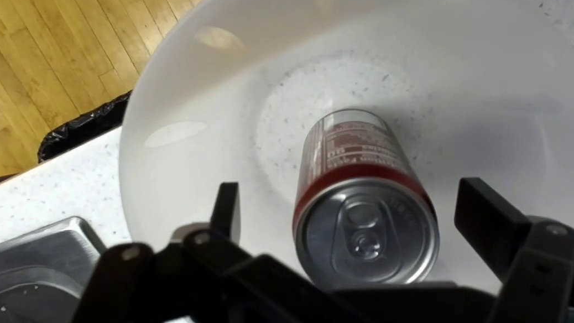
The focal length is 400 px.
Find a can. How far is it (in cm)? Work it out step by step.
Pixel: (365, 228)
Edge pixels: (296, 202), (425, 191)
Apparent span = √((425 − 296)² + (202 − 191)²) = 129 px
Actual span ≈ 4.9 cm
Depth = focal length × actual span ÷ apparent span = 400 × 4.9 ÷ 129 = 15.2 cm
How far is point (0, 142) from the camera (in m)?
1.275
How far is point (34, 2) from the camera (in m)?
1.114
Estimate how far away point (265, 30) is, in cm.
20.6
